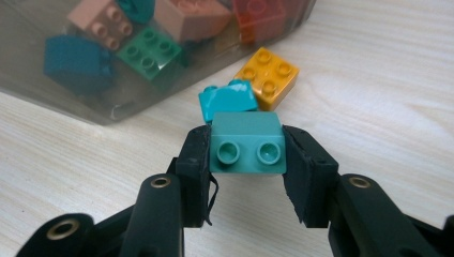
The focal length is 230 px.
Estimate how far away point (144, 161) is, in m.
0.163
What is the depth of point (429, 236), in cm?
6.2
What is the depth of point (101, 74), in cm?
11.8
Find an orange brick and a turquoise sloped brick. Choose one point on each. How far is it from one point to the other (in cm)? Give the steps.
Orange brick: pixel (268, 75), depth ≈ 15.3 cm
Turquoise sloped brick: pixel (227, 99), depth ≈ 12.9 cm
Difference in the image plane ≈ 3.3 cm
Depth difference = 15.3 - 12.9 = 2.4 cm
Distance = sqrt(difference in the image plane^2 + depth difference^2) = sqrt(3.3^2 + 2.4^2) = 4.1 cm
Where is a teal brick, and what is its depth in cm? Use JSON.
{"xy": [246, 140], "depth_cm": 9.3}
